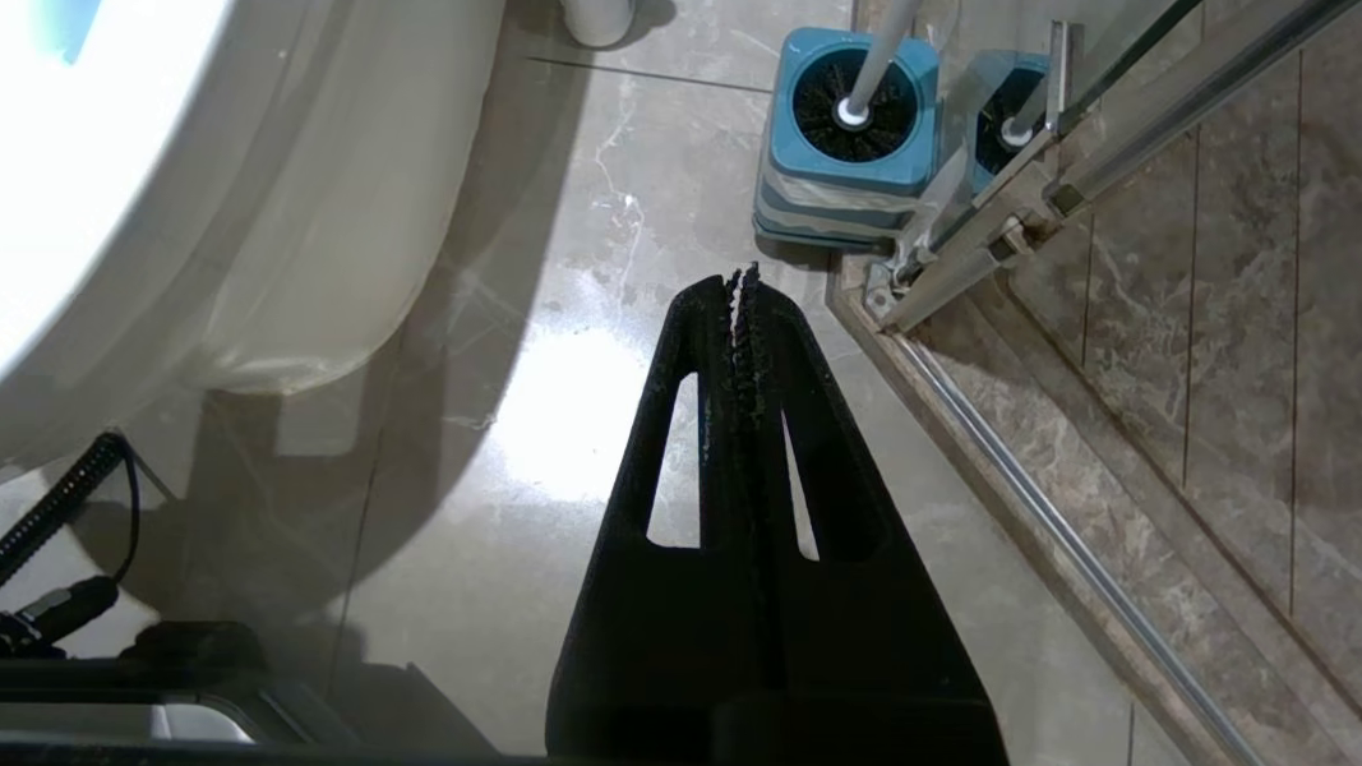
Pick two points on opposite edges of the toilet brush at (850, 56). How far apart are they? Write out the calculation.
True span ≈ 9.7 cm
Edge pixels: (784, 45), (937, 72)
Apparent span = √((937 − 784)² + (72 − 45)²) = 155 px
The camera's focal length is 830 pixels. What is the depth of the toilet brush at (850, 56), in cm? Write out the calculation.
Depth = focal length × true span / apparent span = 830 × 9.7 / 155 = 51.9 cm
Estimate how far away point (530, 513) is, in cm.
65.2
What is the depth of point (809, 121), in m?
0.52
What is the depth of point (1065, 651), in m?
0.62
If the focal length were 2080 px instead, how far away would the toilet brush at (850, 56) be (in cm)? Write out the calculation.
Depth = focal length × true span / apparent span = 2080 × 9.7 / 155 = 130.2 cm
